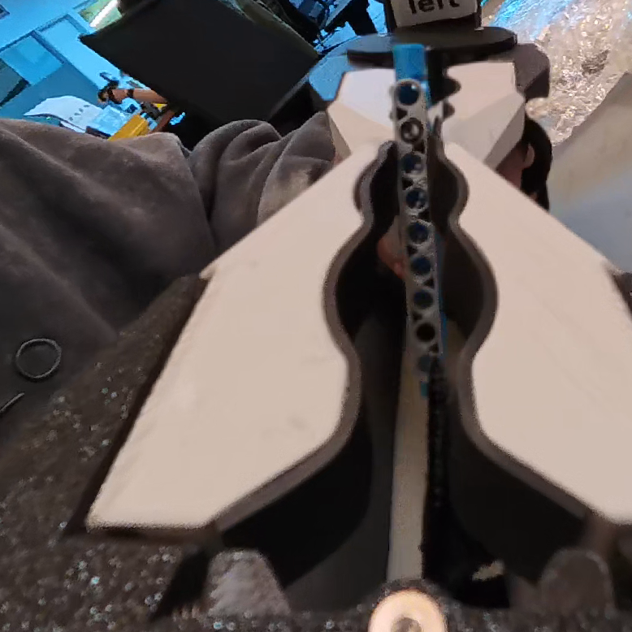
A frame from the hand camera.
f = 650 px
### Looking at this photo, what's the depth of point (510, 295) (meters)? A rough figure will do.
0.09

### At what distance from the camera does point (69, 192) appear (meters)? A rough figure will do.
0.43

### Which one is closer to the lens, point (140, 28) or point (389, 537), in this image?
point (389, 537)

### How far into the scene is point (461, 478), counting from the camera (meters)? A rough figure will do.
0.08

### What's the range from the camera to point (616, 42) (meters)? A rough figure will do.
0.33

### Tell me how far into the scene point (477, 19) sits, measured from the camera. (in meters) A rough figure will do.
0.28

